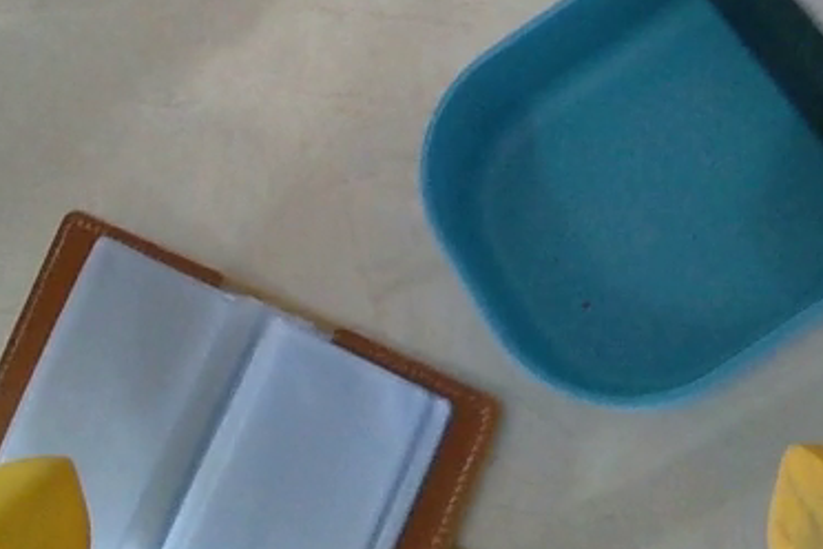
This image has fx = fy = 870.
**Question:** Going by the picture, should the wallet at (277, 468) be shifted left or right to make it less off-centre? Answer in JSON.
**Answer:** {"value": "right"}

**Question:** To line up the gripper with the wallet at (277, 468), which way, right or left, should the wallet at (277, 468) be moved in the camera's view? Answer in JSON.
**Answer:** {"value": "right"}

